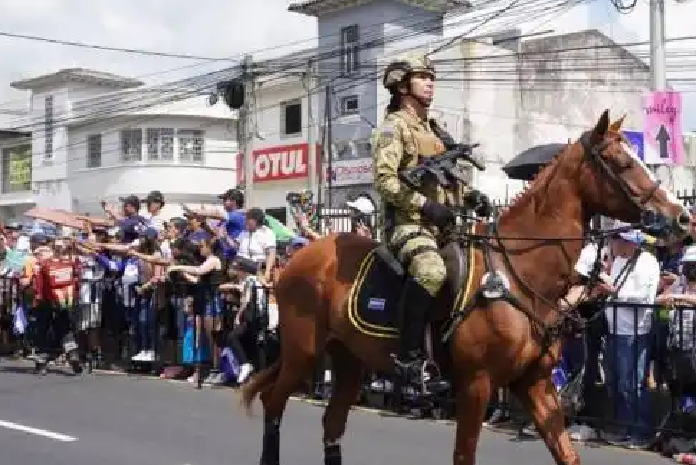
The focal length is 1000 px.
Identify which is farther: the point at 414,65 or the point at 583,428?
the point at 583,428

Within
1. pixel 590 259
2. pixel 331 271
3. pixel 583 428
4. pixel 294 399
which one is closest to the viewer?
pixel 331 271

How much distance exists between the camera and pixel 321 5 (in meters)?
42.5

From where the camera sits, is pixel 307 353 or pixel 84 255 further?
pixel 84 255

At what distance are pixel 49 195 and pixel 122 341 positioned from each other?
4113 centimetres

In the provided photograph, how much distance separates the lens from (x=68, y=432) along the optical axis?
9.40 meters

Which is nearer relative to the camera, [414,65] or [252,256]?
[414,65]

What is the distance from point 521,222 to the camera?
18.8 feet

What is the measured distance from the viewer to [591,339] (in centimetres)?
965

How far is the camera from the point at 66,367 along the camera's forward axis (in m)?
14.9

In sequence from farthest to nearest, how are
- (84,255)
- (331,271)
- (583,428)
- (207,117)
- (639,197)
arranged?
(207,117) → (84,255) → (583,428) → (331,271) → (639,197)

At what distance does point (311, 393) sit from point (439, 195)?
6656mm

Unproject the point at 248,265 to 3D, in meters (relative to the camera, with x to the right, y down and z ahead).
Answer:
(-1.24, 0.41, 12.48)

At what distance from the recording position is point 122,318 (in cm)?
1460

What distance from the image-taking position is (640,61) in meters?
41.6

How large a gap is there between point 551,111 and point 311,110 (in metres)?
9.99

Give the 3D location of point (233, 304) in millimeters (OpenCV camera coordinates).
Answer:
(-1447, 911, 12746)

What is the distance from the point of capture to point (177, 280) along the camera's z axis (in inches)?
531

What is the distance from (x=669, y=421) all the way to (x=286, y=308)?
413 centimetres

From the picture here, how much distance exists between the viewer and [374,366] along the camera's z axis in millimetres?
6170

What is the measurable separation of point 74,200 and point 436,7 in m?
22.1

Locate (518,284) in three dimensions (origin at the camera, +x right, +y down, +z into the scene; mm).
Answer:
(954, 290, 5569)

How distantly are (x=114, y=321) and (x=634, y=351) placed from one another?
8.17 meters
